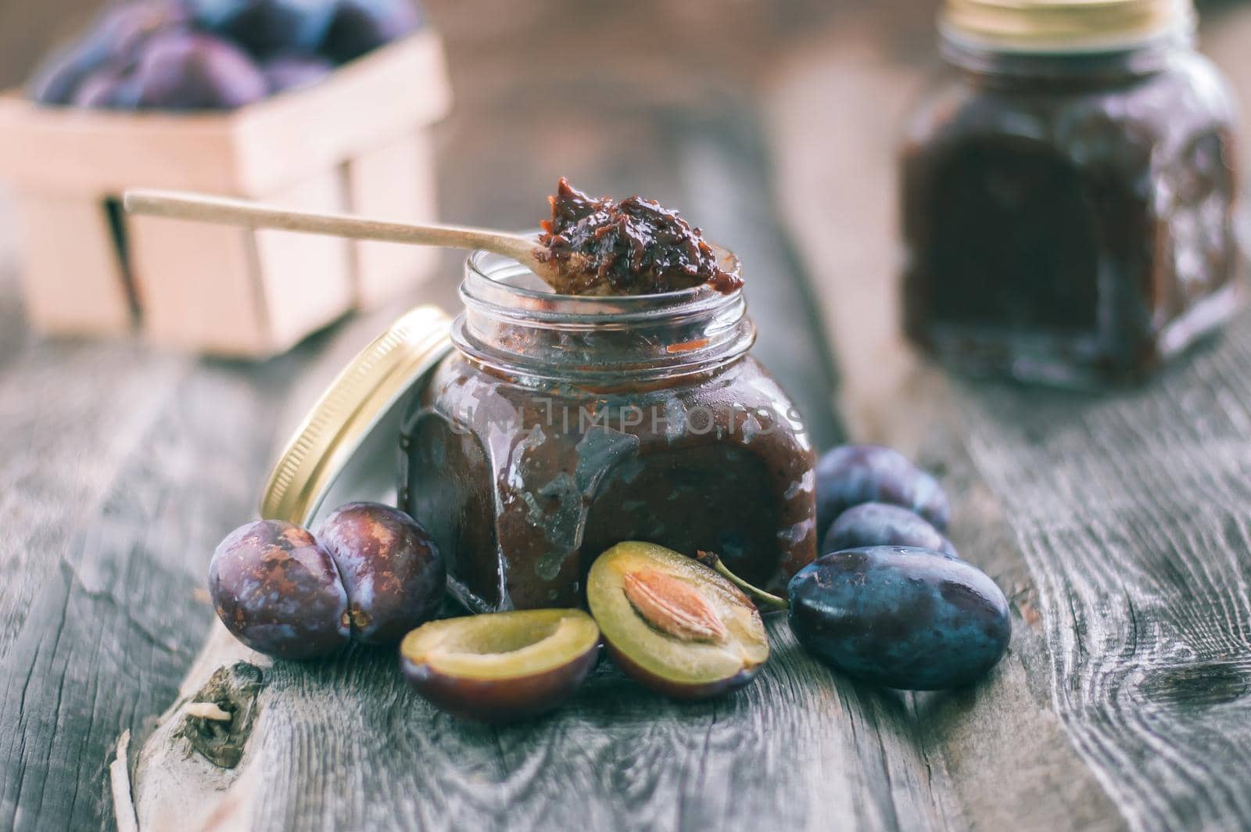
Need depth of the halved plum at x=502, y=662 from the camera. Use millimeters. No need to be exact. 387
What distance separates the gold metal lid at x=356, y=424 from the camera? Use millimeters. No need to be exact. 448
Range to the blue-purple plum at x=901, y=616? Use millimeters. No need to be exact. 404
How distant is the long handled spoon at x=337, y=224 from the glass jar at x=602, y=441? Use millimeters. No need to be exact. 81
